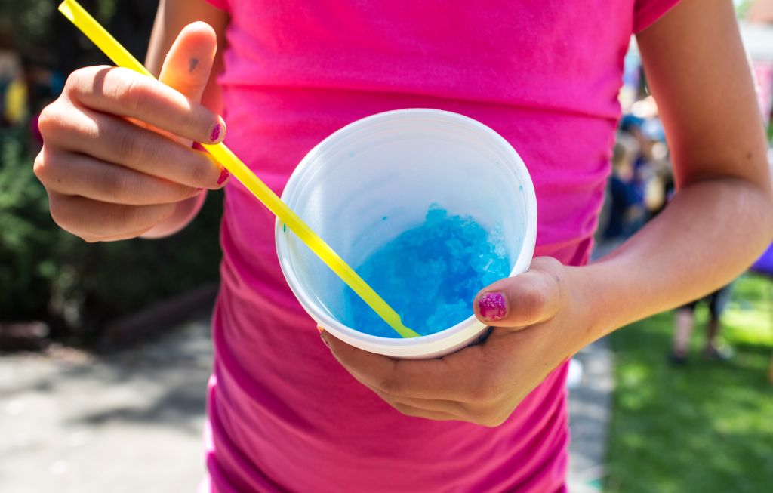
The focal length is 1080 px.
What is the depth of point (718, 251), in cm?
44.0
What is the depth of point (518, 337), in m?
0.36
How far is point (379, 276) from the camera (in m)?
0.42
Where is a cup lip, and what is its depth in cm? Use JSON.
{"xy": [423, 340], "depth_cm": 35.8}
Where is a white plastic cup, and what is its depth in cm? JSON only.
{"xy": [396, 201], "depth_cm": 42.8}
